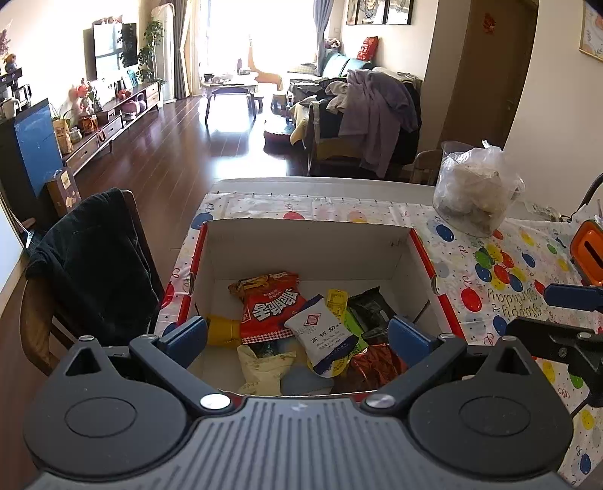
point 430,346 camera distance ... 3.7 inches
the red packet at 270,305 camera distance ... 13.5 inches
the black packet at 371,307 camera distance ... 14.3 inches
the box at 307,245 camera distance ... 15.0 inches
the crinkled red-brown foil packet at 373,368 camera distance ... 10.3 inches
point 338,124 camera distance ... 72.1 inches
